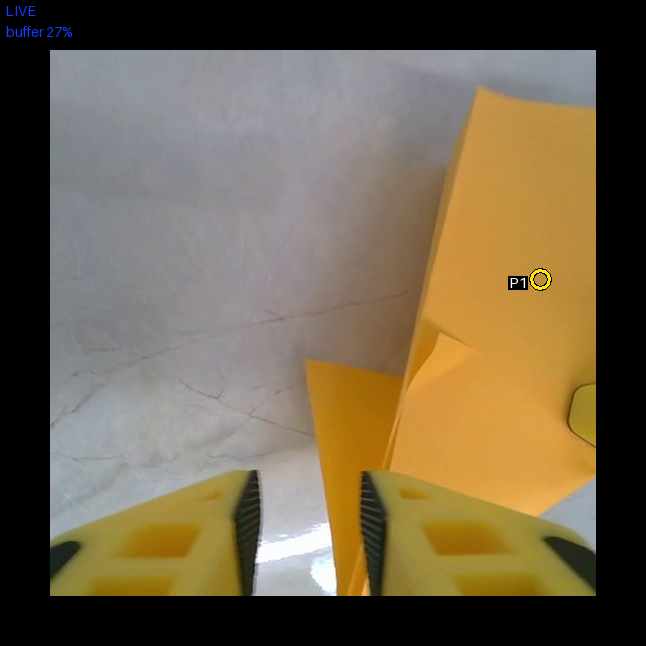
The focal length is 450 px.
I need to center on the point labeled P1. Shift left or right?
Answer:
right
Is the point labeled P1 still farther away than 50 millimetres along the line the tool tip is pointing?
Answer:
yes
